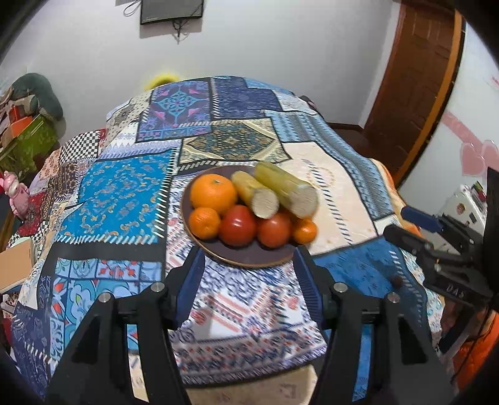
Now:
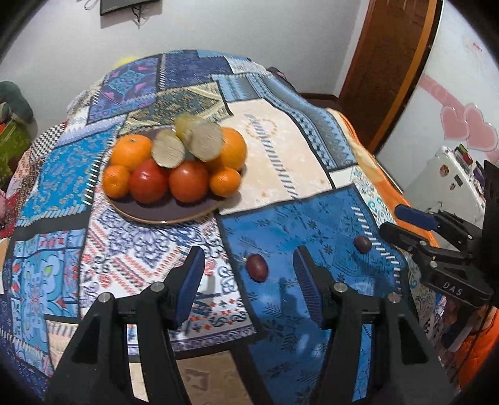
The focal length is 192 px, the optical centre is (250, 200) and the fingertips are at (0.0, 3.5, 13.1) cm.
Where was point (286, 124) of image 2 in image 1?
[341, 174]
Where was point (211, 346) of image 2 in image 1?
[301, 363]
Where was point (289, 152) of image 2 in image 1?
[344, 203]
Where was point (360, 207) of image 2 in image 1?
[396, 251]
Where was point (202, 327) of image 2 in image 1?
[293, 350]
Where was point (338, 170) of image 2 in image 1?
[381, 219]
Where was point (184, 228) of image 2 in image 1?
[269, 270]
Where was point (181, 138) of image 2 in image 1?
[277, 193]
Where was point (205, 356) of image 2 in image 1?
[296, 371]
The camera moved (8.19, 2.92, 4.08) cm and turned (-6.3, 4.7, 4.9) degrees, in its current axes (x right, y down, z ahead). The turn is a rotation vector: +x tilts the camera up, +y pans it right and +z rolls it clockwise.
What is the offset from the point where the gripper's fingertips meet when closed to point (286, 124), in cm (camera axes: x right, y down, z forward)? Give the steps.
In image 1: (341, 174)
Lens distortion: too large to triangulate
Depth ≈ 31.1 cm
Right of the camera ≈ 6.3 cm
Down from the camera ≈ -13.3 cm
From the fingertips = (right, down, depth) − fingertips = (6.3, -13.3, 31.1) − (0.0, 3.5, 13.1) = (6.3, -16.8, 18.0) cm
Between the fingers? no
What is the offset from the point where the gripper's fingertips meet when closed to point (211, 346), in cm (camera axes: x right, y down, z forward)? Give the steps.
In image 1: (301, 363)
Lens distortion: too large to triangulate
Depth ≈ 11.8 cm
Right of the camera ≈ -3.1 cm
Down from the camera ≈ 11.6 cm
From the fingertips = (right, down, depth) − fingertips = (-3.1, 11.6, 11.8) − (0.0, 3.5, 13.1) = (-3.1, 8.1, -1.3) cm
Between the fingers? no
